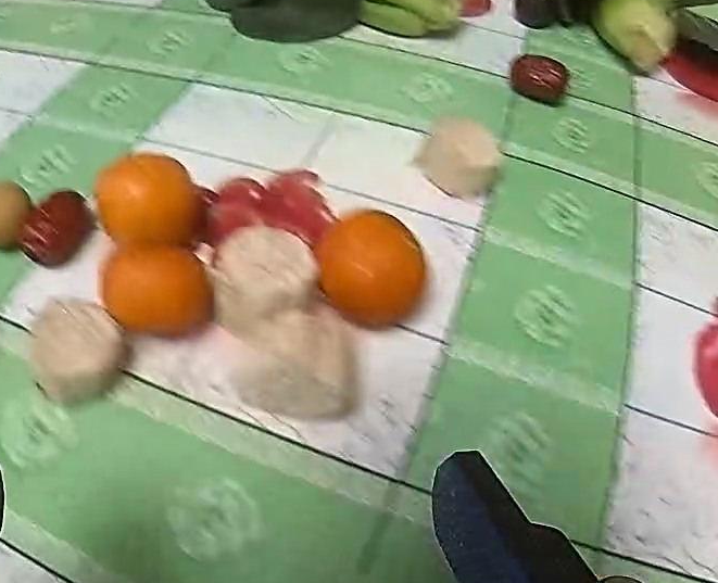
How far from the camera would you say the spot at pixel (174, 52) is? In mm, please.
The depth is 296 millimetres.

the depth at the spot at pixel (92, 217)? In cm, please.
The spot at pixel (92, 217) sits about 22.0 centimetres away.

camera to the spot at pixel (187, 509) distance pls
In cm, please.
Estimated at 15.8 centimetres.

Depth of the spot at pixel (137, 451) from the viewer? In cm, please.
Roughly 16.7 centimetres from the viewpoint.

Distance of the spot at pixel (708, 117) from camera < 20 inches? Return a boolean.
true

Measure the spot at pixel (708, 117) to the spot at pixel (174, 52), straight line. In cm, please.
Around 26.5 centimetres, point to point.

